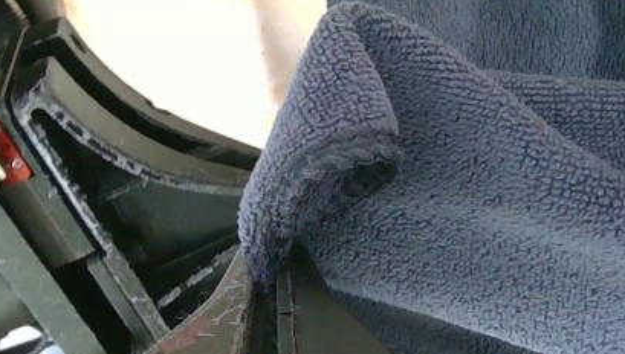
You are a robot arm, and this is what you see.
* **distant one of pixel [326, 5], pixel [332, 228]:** Pixel [326, 5].
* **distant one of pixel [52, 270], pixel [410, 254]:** Pixel [52, 270].
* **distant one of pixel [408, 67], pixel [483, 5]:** Pixel [483, 5].
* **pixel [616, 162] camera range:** 13 cm.
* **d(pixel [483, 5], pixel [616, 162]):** 6 cm.
